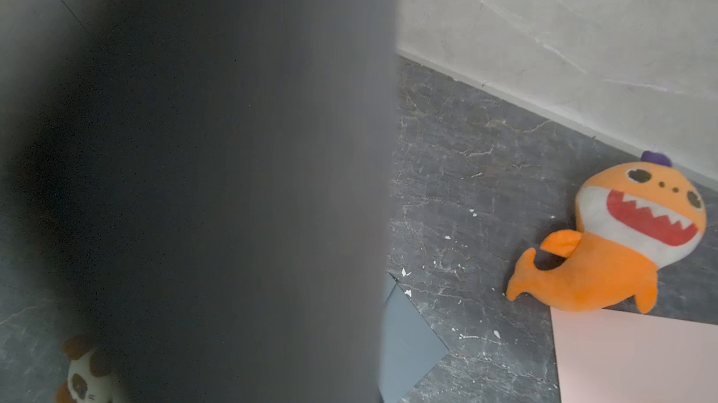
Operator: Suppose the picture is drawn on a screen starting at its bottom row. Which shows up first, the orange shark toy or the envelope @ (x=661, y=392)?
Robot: the envelope
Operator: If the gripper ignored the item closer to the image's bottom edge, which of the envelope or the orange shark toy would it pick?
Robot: the orange shark toy
